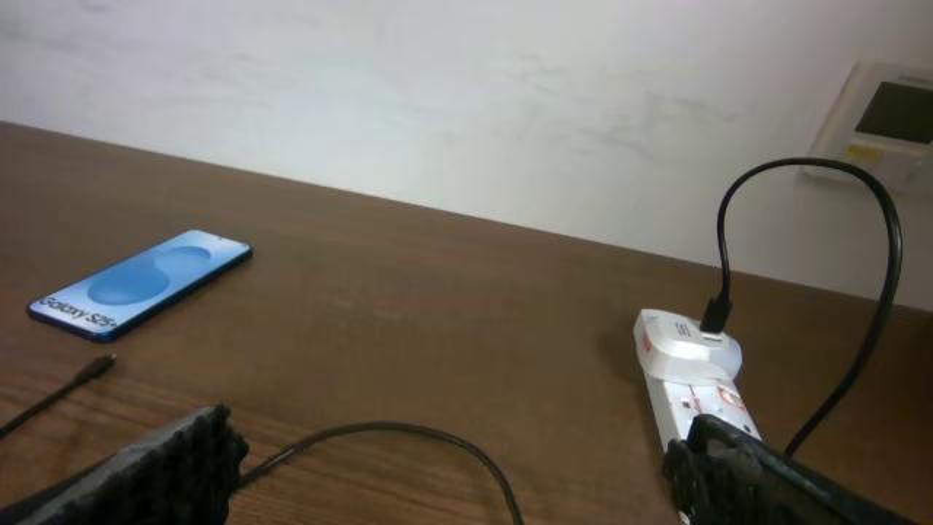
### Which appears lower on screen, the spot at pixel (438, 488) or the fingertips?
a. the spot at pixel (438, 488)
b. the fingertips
a

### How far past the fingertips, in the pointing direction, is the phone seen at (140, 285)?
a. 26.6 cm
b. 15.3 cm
a

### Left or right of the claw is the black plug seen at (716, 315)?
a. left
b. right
b

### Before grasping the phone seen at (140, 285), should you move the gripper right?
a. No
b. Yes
a

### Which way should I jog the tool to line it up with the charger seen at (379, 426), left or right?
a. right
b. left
b

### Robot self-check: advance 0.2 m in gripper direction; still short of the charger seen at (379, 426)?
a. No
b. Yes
a

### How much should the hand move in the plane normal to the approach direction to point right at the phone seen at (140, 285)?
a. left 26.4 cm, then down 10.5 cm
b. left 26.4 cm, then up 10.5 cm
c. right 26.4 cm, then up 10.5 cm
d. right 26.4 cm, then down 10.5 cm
a

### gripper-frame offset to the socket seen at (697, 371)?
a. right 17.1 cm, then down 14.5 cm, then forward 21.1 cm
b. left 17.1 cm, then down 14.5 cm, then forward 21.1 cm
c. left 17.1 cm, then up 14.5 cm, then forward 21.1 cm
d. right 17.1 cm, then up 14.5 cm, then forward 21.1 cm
a

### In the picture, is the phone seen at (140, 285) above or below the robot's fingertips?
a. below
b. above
b

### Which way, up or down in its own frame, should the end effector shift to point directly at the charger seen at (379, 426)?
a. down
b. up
a

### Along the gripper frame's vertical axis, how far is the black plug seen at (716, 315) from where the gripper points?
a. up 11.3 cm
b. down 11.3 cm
b

